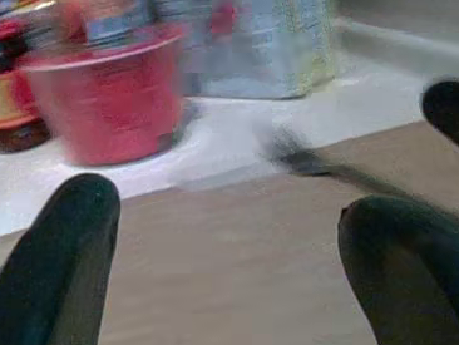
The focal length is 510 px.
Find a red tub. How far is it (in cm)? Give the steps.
Pixel: (112, 100)
Edges: (43, 115), (178, 85)
Size in pixels = sqrt((178 - 43)^2 + (115 - 85)^2) = 138 px
Actual size ≈ 10.6 cm
Distance from the camera = focal length * actual size / size in pixels = 510 * 10.6 / 138 = 39.2 cm
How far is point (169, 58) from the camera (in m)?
0.370
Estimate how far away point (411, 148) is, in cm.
32.4
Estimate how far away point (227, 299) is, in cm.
22.4
